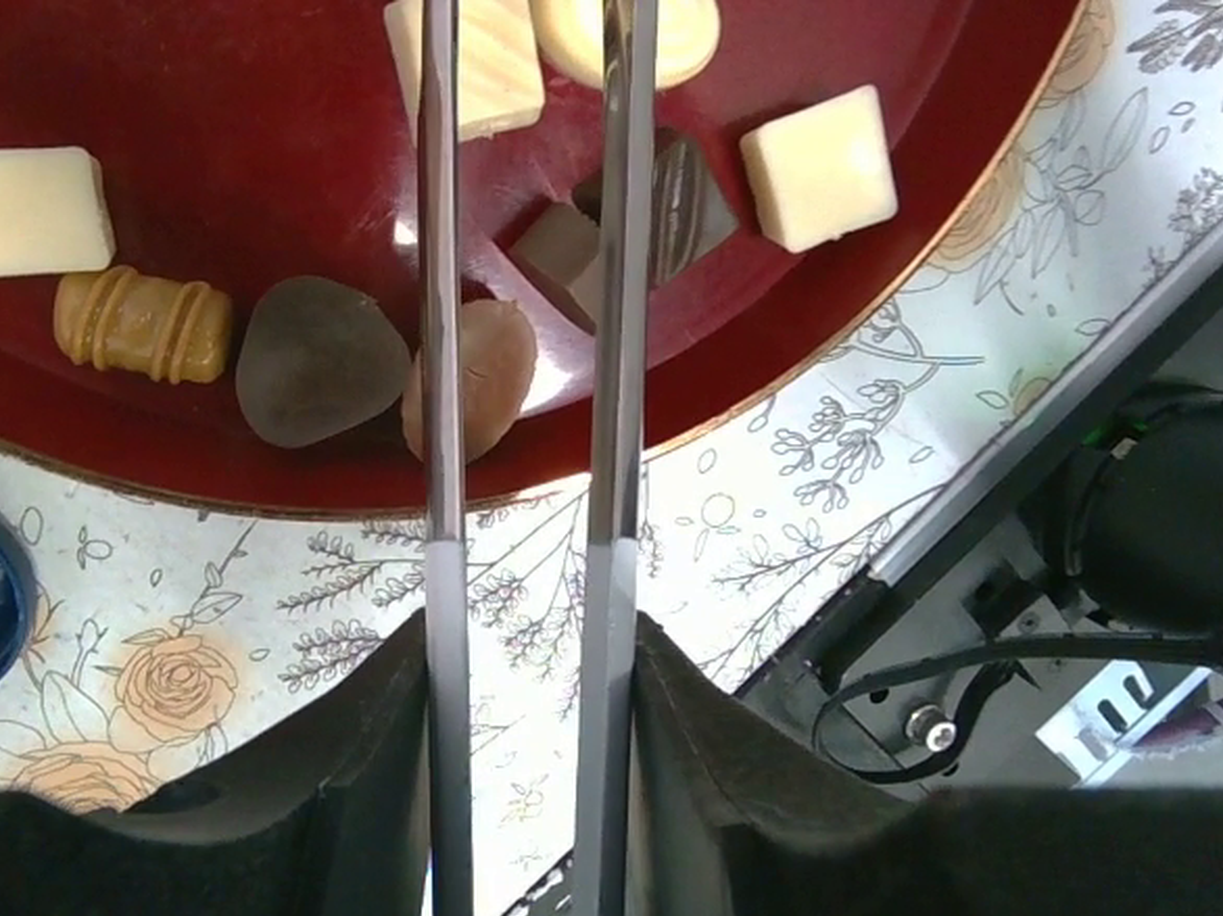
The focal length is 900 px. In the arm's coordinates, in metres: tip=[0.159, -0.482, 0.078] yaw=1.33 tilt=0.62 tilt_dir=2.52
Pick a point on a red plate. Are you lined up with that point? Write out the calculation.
Red plate: at (226, 99)
Going straight down, the gripper lands at: (534, 624)
Offset right in the picture ~ -0.045 m
Offset up in the picture ~ 0.087 m
Picture right, in the arm's axes = (cos(yaw), sin(yaw)) = (cos(1.33), sin(1.33)) = (0.238, 0.971)
Picture up, in the arm's axes = (-sin(yaw), cos(yaw)) = (-0.971, 0.238)
Move = offset right * picture right + offset up * picture up = -0.045 * (0.238, 0.971) + 0.087 * (-0.971, 0.238) = (-0.095, -0.023) m
New position = tip + move = (0.159, -0.482) + (-0.095, -0.023) = (0.064, -0.505) m
Length of the move = sqrt((-0.095)**2 + (-0.023)**2) = 0.098 m
Lined up (within 0.02 m)? 0.098 >= 0.02, so no
